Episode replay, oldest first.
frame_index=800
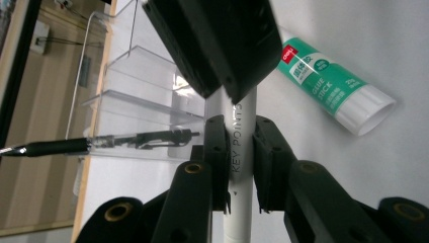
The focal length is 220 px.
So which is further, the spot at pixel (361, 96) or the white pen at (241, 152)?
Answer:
the spot at pixel (361, 96)
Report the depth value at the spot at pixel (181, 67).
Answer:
around 3.4 inches
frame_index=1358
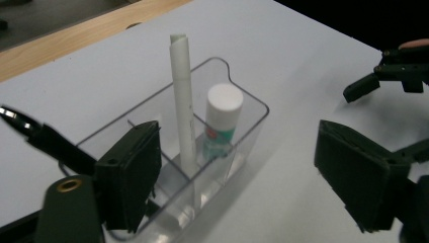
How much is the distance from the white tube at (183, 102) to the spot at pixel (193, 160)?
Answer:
around 2.0 inches
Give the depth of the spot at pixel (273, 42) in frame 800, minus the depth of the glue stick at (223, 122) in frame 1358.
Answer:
-3.5 inches
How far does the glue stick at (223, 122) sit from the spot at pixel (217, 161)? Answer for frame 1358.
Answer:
around 1.4 inches
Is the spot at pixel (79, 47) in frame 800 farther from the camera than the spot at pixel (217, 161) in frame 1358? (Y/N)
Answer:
Y
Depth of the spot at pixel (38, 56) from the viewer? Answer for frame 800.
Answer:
around 50.6 inches
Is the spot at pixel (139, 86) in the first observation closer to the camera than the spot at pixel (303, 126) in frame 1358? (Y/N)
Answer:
Y
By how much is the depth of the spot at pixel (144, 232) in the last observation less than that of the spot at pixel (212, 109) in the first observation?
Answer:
4.4 inches
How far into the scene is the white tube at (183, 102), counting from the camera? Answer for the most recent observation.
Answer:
around 6.0 inches
